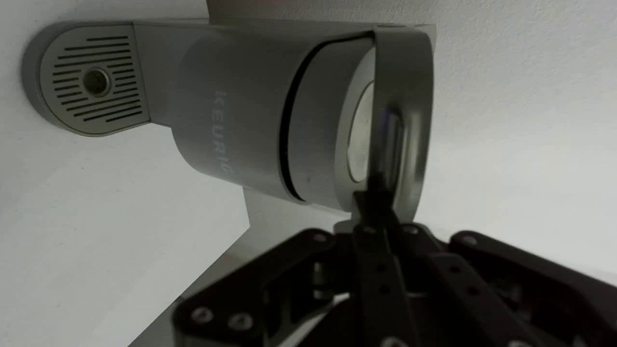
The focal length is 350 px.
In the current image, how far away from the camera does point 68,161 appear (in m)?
0.37

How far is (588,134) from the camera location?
54.0 centimetres

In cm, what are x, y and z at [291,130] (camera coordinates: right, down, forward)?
(-1.0, -2.5, 19.5)

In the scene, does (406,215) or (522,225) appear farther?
(522,225)

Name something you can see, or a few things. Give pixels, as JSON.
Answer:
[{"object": "lid", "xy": [409, 72]}]

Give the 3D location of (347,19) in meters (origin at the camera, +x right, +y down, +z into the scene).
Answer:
(0.066, -0.268, 0.608)

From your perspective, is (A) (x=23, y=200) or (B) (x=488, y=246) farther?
(A) (x=23, y=200)

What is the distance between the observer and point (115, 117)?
371 millimetres

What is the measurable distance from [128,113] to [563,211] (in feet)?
2.26

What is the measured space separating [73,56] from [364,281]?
35.2cm

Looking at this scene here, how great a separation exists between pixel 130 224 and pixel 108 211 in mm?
38

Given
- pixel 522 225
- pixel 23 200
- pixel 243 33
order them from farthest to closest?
pixel 522 225 → pixel 23 200 → pixel 243 33

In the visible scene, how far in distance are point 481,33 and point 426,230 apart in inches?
20.42

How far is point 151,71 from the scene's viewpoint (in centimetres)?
37.1

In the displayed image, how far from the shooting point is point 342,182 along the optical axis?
0.21 meters

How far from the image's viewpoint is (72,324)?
1.359 feet

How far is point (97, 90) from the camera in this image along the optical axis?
13.95 inches

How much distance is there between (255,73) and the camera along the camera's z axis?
0.672 feet
